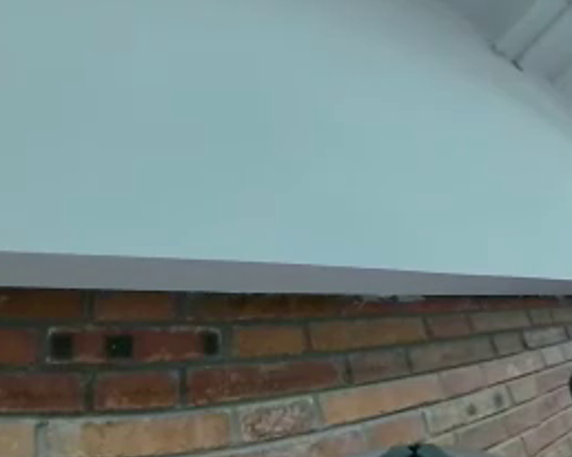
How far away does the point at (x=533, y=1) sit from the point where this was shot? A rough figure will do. approx. 49 inches
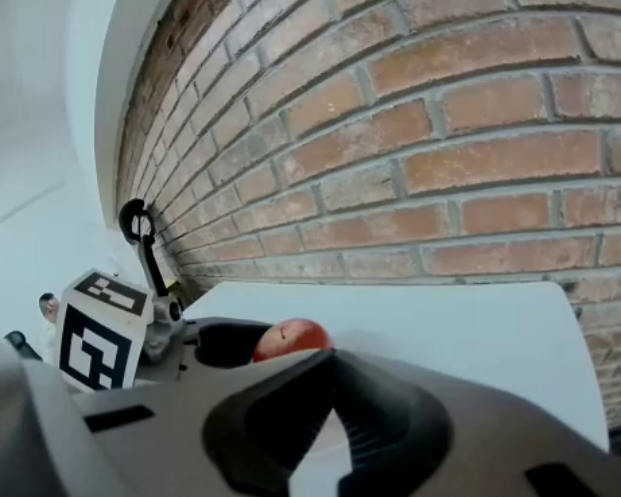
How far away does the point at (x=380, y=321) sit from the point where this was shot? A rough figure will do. approx. 10 inches
